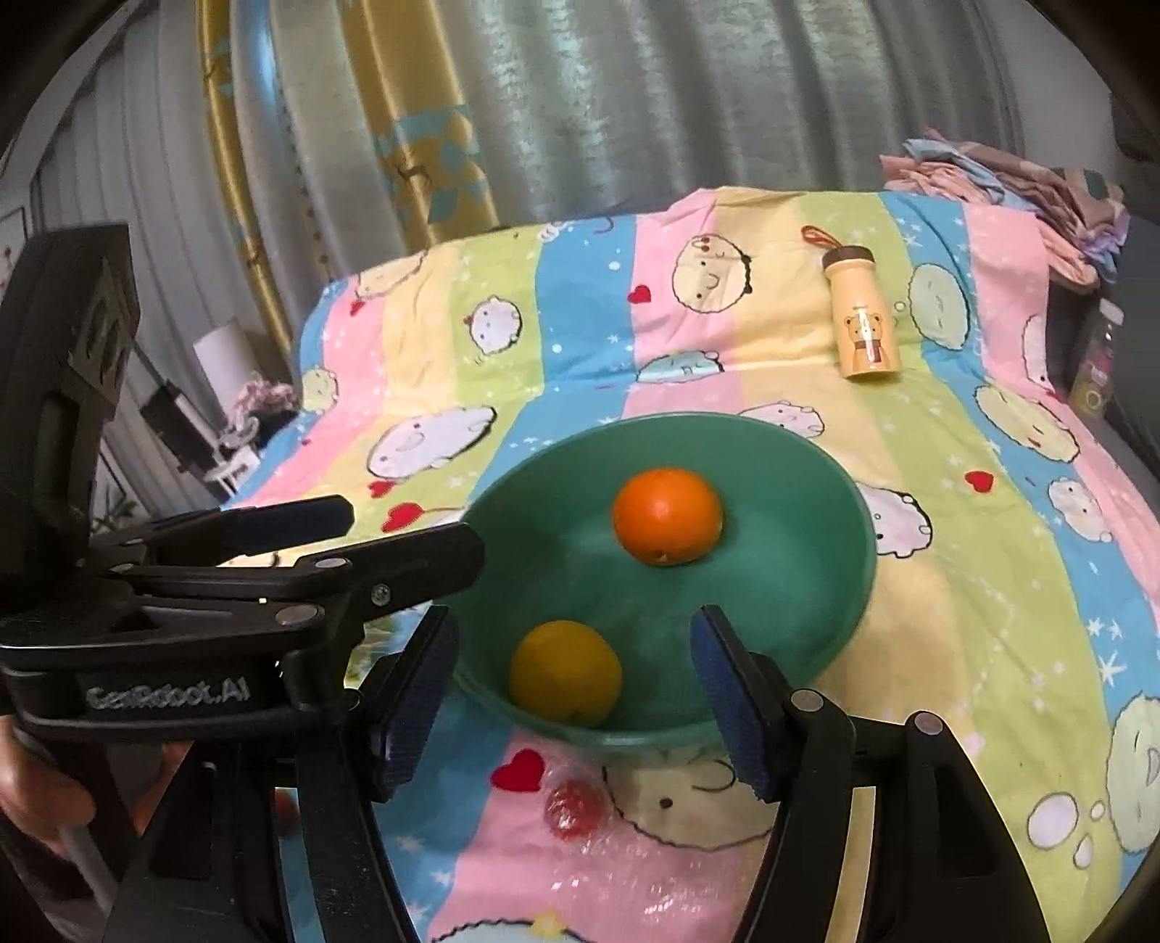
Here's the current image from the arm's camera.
> If a sheet were pulled sideways across the picture so it covered the orange seen at column 666, row 515 before the small yellow bottle seen at column 863, row 319, which side would it come from, left or right?
1. right
2. left
2
> If the photo were read like a map with north at the top, which of the yellow fruit seen at column 565, row 676 or the small yellow bottle seen at column 863, row 319 would be further north?
1. the yellow fruit
2. the small yellow bottle
2
> Suppose the small yellow bottle seen at column 863, row 319 and the orange seen at column 666, row 515 were aligned directly in front of the lens, one behind the other. Which would hide the other, the small yellow bottle seen at column 863, row 319 or the orange seen at column 666, row 515?
1. the orange
2. the small yellow bottle
1
> An instruction says 'move ___ from the yellow fruit seen at column 565, row 676 to reach the small yellow bottle seen at column 863, row 319' in the camera's view. Which word would make it wrong, left or right?
1. left
2. right
1
